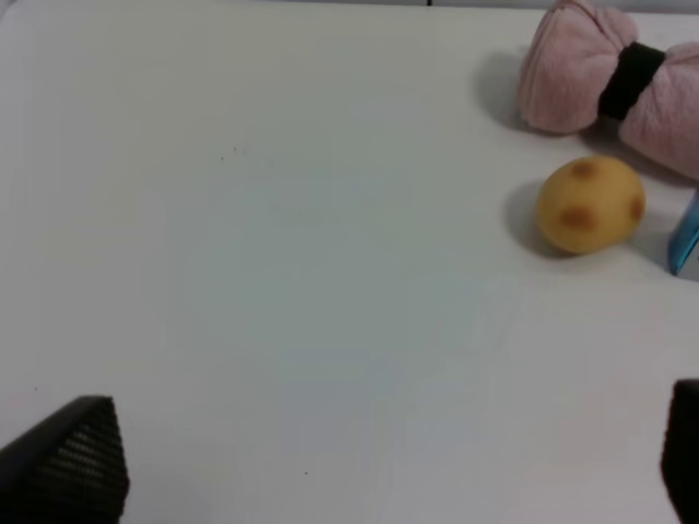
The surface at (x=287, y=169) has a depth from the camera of 19.8 inches.
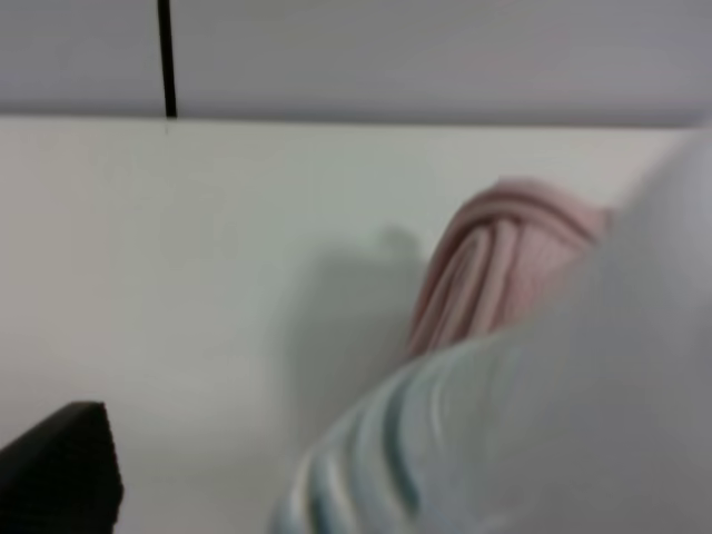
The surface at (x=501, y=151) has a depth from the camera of 12.0 inches.
